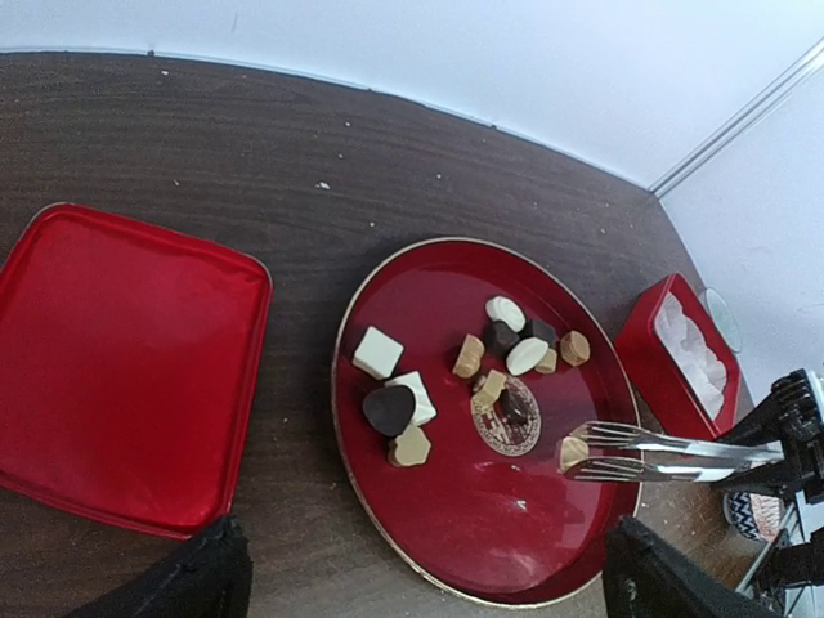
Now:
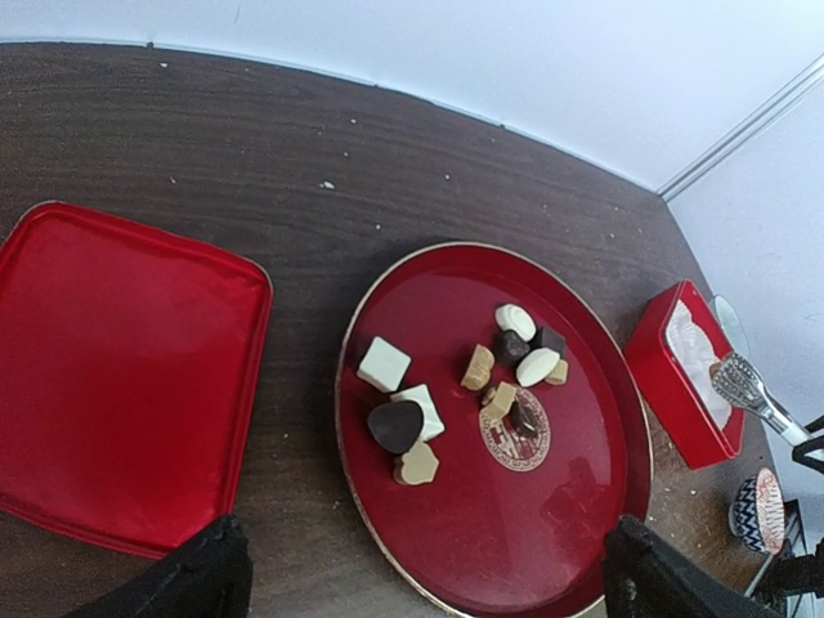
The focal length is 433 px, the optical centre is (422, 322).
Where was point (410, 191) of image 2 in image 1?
[402, 190]
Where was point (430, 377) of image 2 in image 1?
[422, 365]
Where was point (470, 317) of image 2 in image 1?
[461, 309]
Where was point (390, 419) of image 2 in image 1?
[384, 403]
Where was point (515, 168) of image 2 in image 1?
[506, 166]
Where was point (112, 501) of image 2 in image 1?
[121, 482]
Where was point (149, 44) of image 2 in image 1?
[150, 53]
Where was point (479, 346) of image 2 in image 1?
[469, 336]
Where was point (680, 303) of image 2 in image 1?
[670, 295]
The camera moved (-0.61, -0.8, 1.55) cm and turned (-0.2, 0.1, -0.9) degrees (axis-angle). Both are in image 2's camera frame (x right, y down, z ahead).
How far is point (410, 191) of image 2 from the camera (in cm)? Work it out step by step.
In image 1: (402, 190)
Lens distortion: small
Without the rotation = (402, 190) rotated by (0.2, -0.1, 0.9) degrees = (403, 188)
Shift in x = 403 - 410 = -7 px, too small to triangulate
Depth by eye ~ 38.7 cm
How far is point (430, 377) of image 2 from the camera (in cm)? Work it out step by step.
In image 1: (422, 365)
Lens distortion: small
Without the rotation = (422, 365) rotated by (0.2, -0.1, 0.9) degrees = (421, 363)
Shift in y = 363 - 377 = -14 px
Pixels from centre = 363 - 322 = 41 px
Depth = (focal length * move down - pixels from centre * move ahead) / shift = (433 * (-0.8) - 41 * 1.55) / (-14) = (-346.4 - 63.55) / (-14) = -409.95 / (-14) = 29.3 cm
